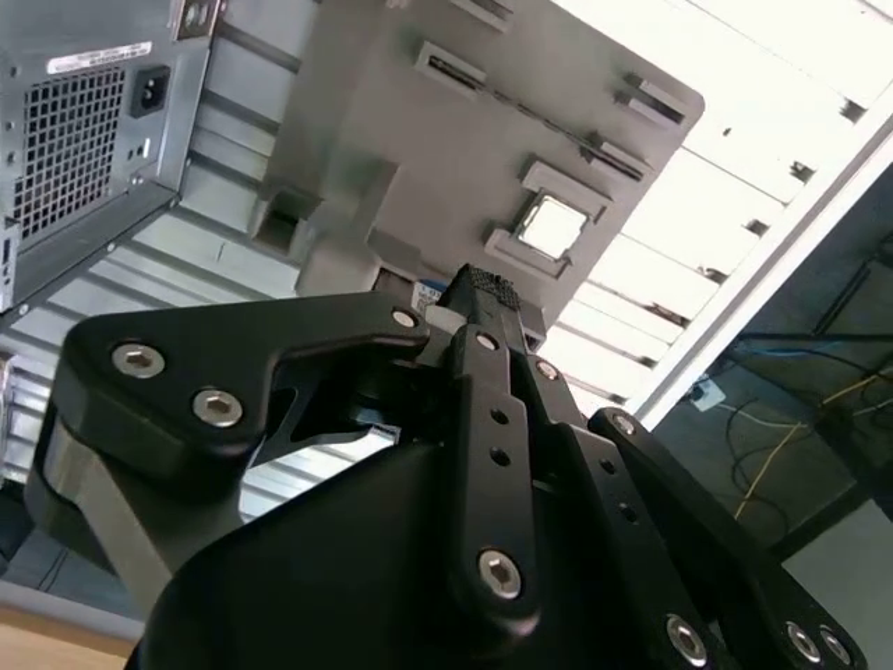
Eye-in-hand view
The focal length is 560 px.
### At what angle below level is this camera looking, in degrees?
58

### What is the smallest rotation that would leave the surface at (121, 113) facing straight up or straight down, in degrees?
86

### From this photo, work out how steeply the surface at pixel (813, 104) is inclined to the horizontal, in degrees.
0

